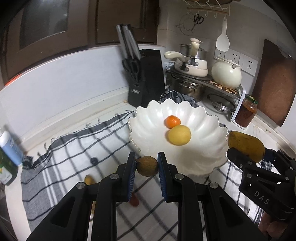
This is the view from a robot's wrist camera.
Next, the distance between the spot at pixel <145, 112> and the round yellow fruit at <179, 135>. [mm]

129 mm

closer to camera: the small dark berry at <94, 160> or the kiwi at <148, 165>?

the kiwi

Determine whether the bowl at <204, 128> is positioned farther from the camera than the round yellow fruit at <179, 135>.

yes

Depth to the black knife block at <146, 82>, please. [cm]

39.8 cm

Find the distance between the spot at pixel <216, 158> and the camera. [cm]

24.1 cm

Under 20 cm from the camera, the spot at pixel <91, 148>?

no

